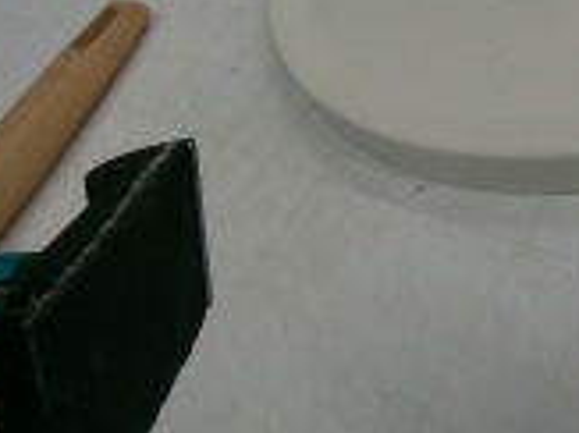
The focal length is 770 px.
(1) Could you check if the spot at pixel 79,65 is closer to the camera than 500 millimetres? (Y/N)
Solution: Y
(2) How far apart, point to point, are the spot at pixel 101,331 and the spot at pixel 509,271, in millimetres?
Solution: Around 95 millimetres.
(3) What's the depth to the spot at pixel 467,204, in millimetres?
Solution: The depth is 165 millimetres.
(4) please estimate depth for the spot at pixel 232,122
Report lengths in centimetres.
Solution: Depth: 22.5 centimetres.
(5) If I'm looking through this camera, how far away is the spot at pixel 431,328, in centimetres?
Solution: 15.2 centimetres from the camera.
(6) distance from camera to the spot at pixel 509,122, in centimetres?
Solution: I'd say 15.6 centimetres.
